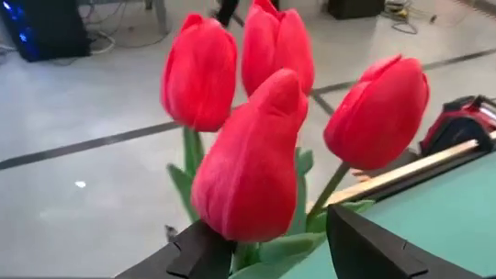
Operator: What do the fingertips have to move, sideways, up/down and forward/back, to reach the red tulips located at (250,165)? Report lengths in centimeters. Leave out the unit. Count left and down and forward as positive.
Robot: (+1, -3, -2)
